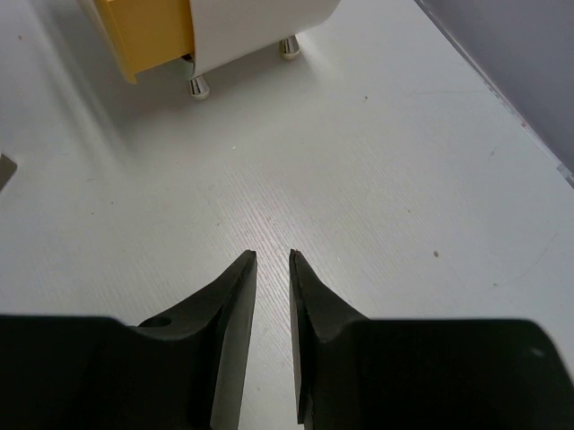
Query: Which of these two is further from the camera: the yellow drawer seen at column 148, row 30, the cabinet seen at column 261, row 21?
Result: The cabinet
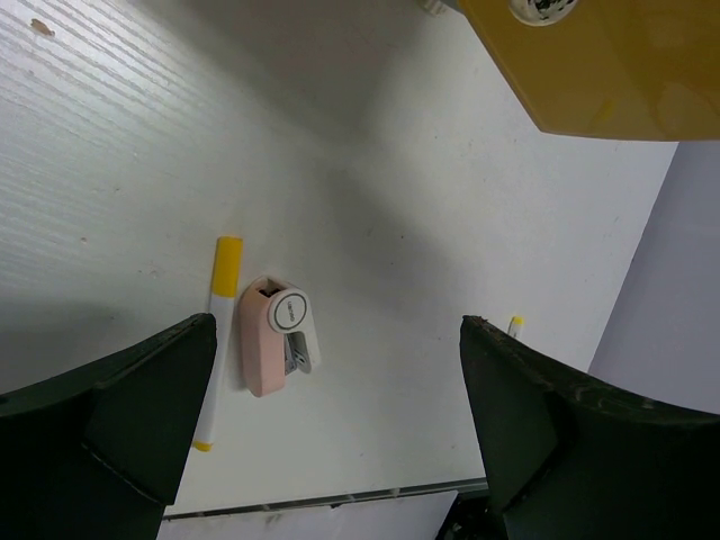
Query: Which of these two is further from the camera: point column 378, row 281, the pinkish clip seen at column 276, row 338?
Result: Point column 378, row 281
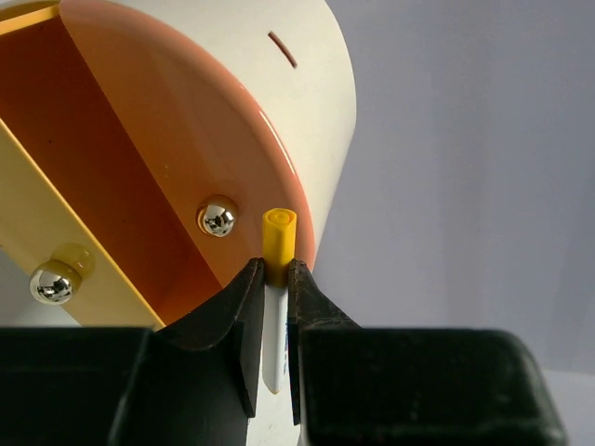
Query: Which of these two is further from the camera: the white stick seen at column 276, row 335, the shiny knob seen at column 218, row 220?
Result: The shiny knob
